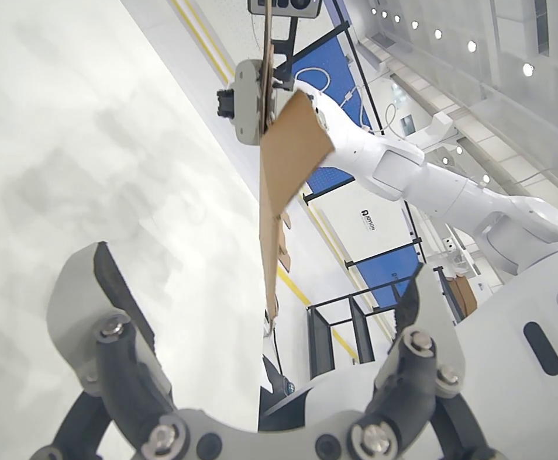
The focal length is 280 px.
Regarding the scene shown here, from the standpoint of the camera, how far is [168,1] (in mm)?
2292

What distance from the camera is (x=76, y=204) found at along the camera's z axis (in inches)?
11.23

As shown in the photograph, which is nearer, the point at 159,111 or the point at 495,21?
the point at 159,111

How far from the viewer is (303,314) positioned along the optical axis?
7.439ft

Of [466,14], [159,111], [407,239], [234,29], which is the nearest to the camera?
[159,111]

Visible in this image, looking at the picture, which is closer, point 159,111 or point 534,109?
point 159,111

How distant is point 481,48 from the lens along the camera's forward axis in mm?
4307

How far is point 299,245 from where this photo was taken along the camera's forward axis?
2817 millimetres

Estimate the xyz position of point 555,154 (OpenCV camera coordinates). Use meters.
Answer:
(3.783, -1.050, 3.745)

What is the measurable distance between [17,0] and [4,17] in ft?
0.143

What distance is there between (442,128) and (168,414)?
6.204 m

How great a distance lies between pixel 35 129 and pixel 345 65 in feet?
9.696

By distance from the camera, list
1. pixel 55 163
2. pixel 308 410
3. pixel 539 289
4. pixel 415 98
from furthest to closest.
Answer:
pixel 415 98 > pixel 308 410 > pixel 539 289 > pixel 55 163

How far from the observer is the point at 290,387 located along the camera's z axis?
3.127 feet

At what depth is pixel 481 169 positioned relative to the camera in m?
4.989

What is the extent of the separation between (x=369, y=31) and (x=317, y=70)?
15.074 feet

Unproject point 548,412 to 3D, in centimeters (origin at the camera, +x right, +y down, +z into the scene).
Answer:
(31.5, 21.0, 29.2)

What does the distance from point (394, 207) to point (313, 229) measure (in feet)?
3.534

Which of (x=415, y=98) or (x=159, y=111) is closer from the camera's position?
(x=159, y=111)

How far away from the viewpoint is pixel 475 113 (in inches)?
190.97

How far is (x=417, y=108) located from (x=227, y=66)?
427.6 centimetres

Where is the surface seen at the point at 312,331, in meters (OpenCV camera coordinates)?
(0.264, 0.805, 2.187)

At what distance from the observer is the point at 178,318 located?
0.356 meters
